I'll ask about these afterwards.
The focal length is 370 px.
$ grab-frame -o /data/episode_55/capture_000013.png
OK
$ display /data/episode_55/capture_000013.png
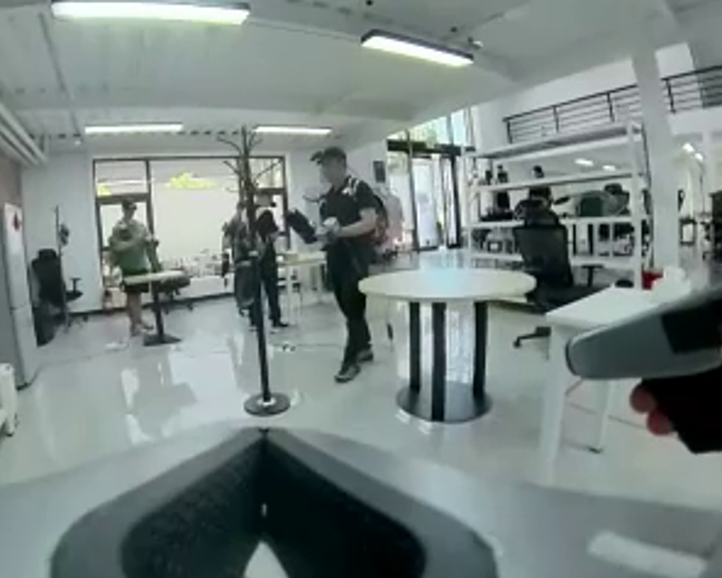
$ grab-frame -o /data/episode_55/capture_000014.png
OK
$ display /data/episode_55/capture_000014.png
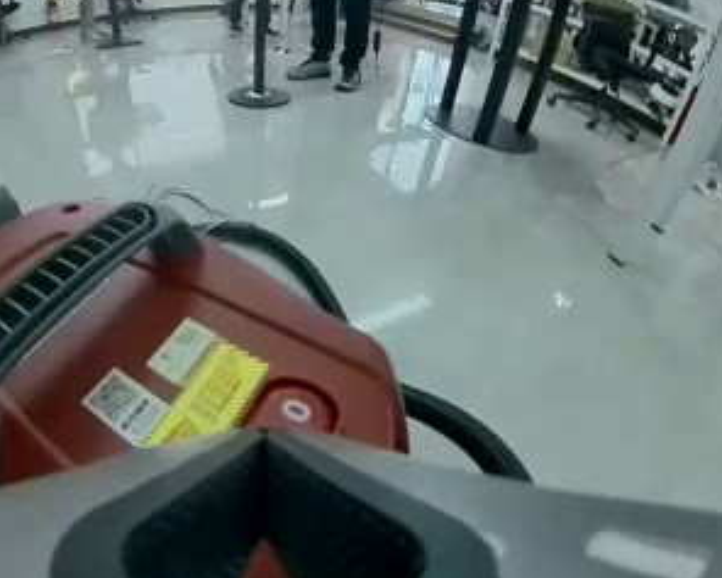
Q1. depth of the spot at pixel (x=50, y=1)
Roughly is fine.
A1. approximately 2.5 m

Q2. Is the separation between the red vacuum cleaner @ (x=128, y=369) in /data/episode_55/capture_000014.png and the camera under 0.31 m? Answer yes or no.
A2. yes

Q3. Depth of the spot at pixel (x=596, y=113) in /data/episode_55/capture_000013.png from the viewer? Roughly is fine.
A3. approximately 6.3 m

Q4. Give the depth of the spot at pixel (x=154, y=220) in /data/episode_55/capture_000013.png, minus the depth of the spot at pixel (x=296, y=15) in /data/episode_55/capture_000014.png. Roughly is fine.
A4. 0.8 m

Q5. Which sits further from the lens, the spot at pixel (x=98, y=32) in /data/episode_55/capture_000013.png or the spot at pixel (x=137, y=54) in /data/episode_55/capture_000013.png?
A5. the spot at pixel (x=137, y=54) in /data/episode_55/capture_000013.png

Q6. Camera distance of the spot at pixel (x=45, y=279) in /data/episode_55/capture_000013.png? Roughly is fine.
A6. approximately 3.7 m

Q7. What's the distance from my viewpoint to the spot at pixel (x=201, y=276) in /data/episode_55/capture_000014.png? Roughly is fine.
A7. approximately 0.2 m

